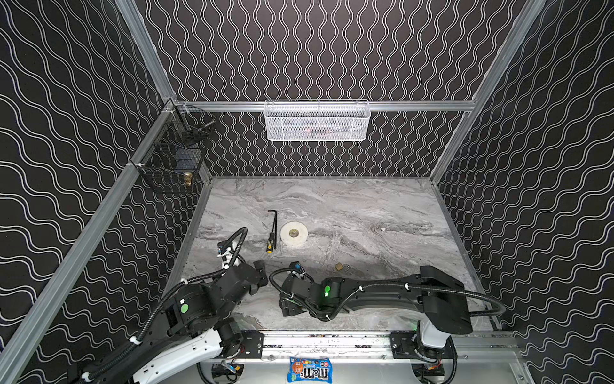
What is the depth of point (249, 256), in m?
0.955
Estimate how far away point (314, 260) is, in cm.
94.3
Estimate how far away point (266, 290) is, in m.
0.870
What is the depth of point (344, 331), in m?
0.788
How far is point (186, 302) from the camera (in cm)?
45.3
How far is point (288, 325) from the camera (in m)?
0.797
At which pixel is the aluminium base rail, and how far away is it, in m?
(287, 344), 0.771 m
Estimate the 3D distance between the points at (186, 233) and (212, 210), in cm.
14.9
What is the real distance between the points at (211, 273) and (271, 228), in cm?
53.1
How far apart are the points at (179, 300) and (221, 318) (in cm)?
10.3
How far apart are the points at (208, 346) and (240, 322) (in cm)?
20.0
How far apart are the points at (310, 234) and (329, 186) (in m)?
0.291
